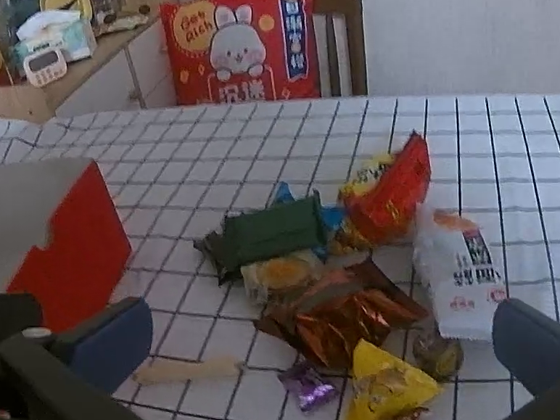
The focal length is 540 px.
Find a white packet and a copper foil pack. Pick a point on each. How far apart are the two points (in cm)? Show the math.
White packet: at (465, 274), depth ≈ 37.1 cm
Copper foil pack: at (349, 314), depth ≈ 35.6 cm
Gap in the image plane ≈ 8.6 cm
Depth gap = 37.1 − 35.6 = 1.5 cm
Straight-line distance = √(gap in the image plane² + depth gap²) = √(8.6² + 1.5²) = 8.7 cm
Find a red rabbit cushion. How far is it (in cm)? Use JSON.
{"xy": [240, 53], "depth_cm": 118.5}
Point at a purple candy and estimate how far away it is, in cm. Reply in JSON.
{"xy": [310, 384], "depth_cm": 34.7}
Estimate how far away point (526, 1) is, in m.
1.180
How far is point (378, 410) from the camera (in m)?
0.311
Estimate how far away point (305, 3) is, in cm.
119.6
